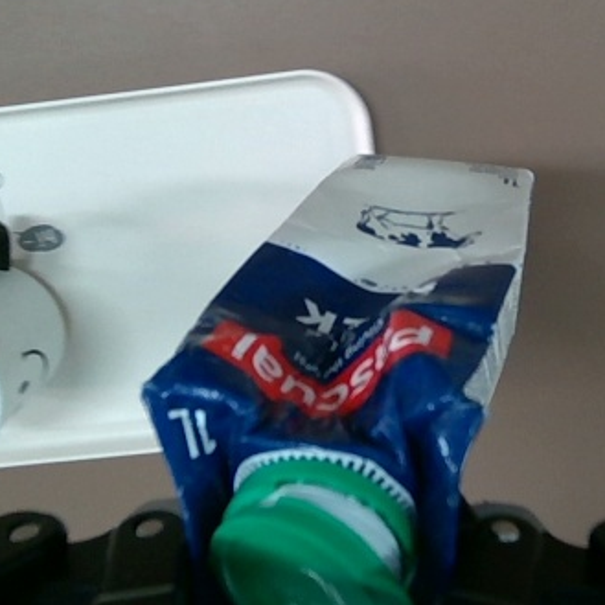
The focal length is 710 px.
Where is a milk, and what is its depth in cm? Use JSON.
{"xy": [355, 322], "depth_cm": 12.9}
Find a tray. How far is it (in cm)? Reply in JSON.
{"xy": [171, 168], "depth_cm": 40.8}
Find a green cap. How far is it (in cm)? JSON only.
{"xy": [319, 561], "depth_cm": 9.2}
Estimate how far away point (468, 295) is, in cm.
13.6
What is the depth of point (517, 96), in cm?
39.9
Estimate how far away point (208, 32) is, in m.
0.391
